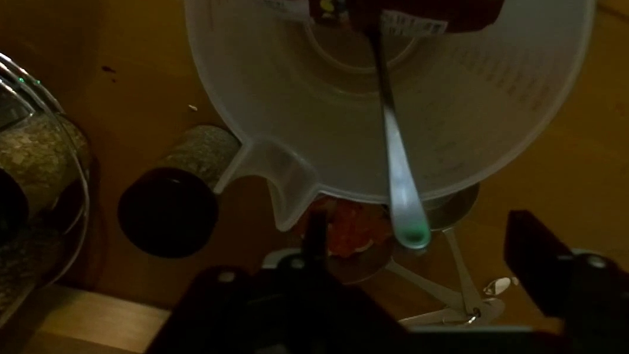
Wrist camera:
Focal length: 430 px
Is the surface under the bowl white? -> No, it's brown.
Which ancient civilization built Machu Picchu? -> Machu Picchu was built by the Inca in the 15th century.
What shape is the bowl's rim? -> Round, with a spout
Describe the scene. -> A dimly lit wooden surface is seen from above, with a large translucent bowl that has a pouring spout. A metal utensil and a dark red packet are at the bowl, and measuring spoons lie near it. Jars with dark lids are to the left, some of them in a wire rack.
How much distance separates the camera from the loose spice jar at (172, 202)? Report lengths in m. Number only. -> 0.213
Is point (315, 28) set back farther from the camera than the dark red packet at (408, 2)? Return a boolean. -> True
